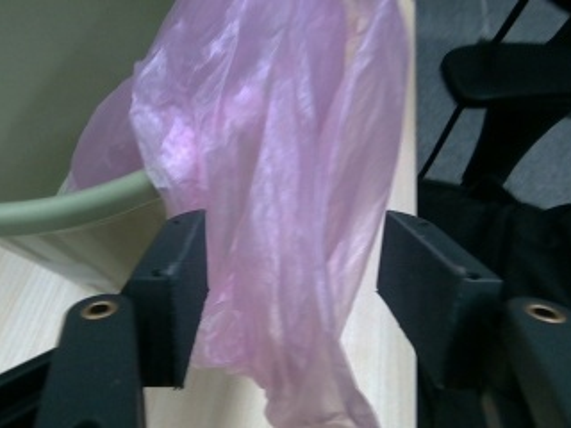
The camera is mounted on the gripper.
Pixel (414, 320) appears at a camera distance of 8.8 cm.
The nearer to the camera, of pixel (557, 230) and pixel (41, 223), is pixel (41, 223).
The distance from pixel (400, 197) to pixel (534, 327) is 31.8 cm.
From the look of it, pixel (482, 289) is 7.3 cm from the camera.
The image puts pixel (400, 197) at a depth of 37.2 cm.
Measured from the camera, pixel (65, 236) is 15.2 cm away.
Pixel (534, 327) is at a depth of 6.3 cm.
